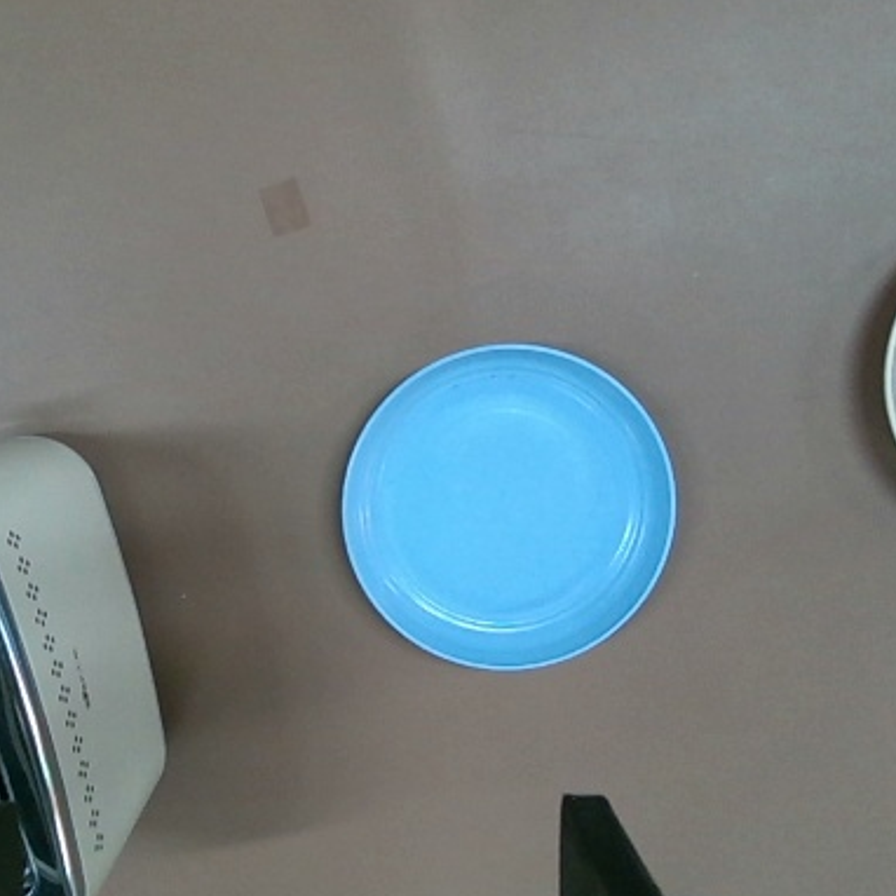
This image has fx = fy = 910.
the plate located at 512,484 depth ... 554 mm.
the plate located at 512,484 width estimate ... 198 mm.
